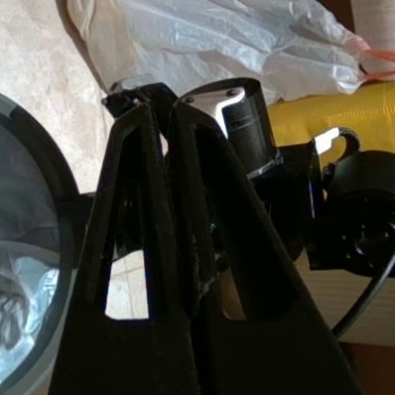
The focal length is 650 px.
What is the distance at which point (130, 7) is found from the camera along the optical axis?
86.3 cm

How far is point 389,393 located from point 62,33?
0.937 metres

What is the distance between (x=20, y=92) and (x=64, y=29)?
0.429 feet

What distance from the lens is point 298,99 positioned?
95.1 centimetres

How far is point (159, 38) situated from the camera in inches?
34.67

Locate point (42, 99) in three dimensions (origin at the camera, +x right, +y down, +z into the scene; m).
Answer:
(-0.217, -0.137, 0.872)

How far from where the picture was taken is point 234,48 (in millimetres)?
877

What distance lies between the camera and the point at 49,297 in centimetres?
53.3

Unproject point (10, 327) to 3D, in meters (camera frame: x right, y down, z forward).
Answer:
(-0.151, 0.105, 0.508)

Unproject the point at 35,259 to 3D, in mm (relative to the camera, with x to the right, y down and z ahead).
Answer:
(-136, 52, 526)

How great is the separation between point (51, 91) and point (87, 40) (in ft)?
0.301

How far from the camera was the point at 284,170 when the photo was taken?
0.413 m

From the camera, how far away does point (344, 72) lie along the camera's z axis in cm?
81.8

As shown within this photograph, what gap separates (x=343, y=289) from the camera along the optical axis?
3.252 ft

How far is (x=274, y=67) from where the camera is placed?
874mm

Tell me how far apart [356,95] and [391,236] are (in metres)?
0.535
